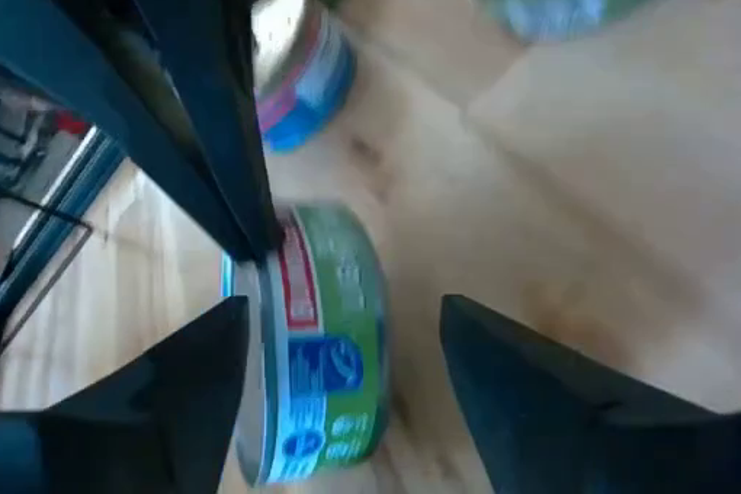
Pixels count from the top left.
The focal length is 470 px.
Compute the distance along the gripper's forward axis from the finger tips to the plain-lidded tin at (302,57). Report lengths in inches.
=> Around 5.7 inches forward.
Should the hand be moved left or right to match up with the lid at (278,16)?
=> I'd say left.
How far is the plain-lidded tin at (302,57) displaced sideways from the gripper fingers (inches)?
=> Should be 0.5 inches to the left.
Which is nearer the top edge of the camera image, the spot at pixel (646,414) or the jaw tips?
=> The jaw tips are nearer the top of the camera image than the spot at pixel (646,414).
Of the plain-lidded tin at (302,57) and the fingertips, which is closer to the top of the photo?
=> The plain-lidded tin at (302,57) is closer to the top edge than the fingertips.
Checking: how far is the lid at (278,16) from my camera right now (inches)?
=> It's roughly 9.5 inches from the lens.
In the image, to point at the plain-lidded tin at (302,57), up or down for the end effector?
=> I'd say up.
